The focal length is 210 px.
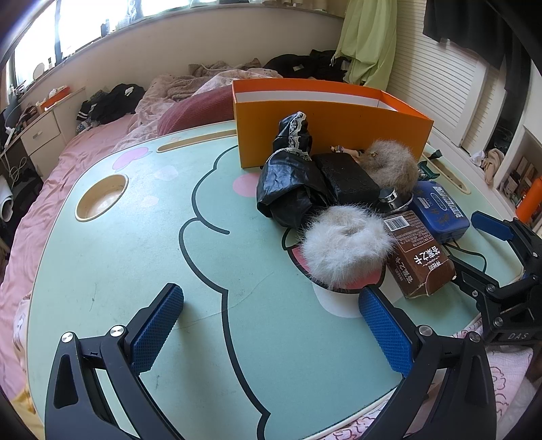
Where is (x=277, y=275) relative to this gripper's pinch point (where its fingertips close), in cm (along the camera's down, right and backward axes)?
(-0.6, 0.4, -0.1)

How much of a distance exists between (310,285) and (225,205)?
3.66 inches

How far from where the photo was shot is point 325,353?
0.10 m

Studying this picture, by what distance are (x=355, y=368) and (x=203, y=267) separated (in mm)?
115

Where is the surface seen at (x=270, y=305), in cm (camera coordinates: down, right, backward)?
(4.4, -0.1, -11.9)

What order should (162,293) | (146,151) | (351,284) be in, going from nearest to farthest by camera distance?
(162,293) < (351,284) < (146,151)

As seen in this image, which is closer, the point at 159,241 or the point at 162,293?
the point at 162,293

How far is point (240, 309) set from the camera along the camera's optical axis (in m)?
0.12

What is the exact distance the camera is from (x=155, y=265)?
0.408 ft

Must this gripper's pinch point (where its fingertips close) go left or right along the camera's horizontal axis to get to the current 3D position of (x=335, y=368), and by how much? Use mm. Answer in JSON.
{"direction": "right", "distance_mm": 36}

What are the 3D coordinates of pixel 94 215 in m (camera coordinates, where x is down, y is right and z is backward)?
(-0.016, -0.171, -0.145)

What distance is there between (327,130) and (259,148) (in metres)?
0.07

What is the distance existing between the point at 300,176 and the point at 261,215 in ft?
0.16

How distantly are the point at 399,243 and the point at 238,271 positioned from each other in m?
0.11

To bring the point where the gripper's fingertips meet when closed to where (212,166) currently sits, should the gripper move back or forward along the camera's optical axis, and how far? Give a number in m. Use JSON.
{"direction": "forward", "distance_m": 0.070}

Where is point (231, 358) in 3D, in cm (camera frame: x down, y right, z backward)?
(6.9, -2.2, -9.6)

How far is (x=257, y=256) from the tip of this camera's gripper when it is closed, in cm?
2.2

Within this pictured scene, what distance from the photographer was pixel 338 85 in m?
0.25

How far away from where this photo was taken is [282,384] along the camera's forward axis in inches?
3.50

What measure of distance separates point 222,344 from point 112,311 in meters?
0.08

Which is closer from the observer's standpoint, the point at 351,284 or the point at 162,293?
the point at 162,293

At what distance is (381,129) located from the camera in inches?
7.30

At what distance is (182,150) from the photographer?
220 millimetres

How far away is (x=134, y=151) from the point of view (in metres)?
0.22

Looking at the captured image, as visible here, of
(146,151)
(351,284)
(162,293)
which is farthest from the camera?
(146,151)

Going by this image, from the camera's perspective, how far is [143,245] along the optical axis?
133mm

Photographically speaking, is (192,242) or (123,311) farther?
(192,242)
